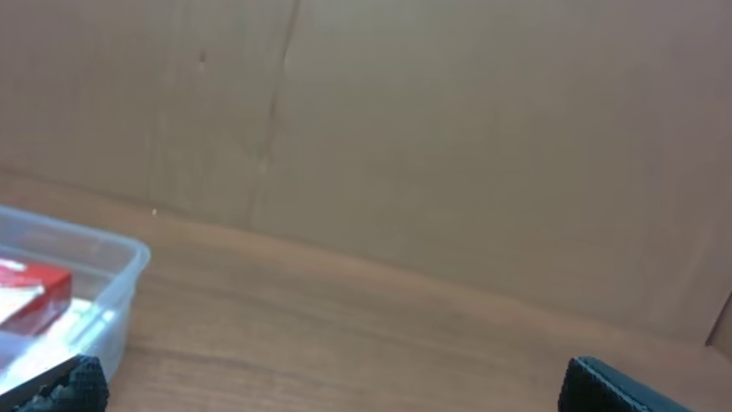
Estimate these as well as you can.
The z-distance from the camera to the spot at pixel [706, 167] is 63 cm.
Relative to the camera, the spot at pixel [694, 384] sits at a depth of 59 cm.
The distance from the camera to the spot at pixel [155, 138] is 61 cm.
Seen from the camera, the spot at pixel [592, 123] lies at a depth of 61 cm.
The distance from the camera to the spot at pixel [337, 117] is 60 cm.
